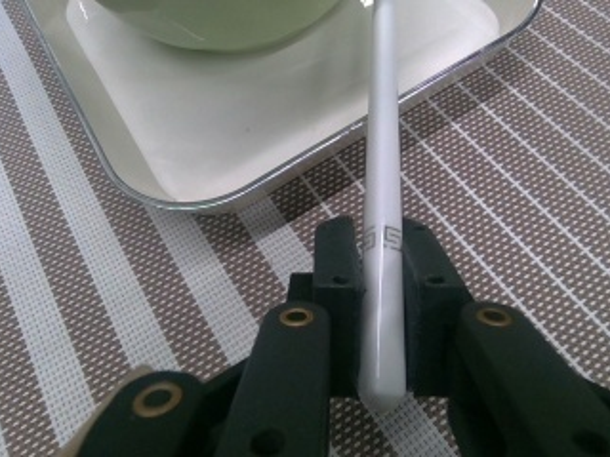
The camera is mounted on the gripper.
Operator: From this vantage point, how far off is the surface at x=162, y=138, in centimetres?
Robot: Maybe 14.0 centimetres.
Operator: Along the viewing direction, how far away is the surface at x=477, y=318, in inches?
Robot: Maybe 2.7 inches.
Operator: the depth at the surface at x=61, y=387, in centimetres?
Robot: Estimated at 11.2 centimetres.
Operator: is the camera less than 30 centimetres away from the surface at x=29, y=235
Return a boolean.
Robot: true
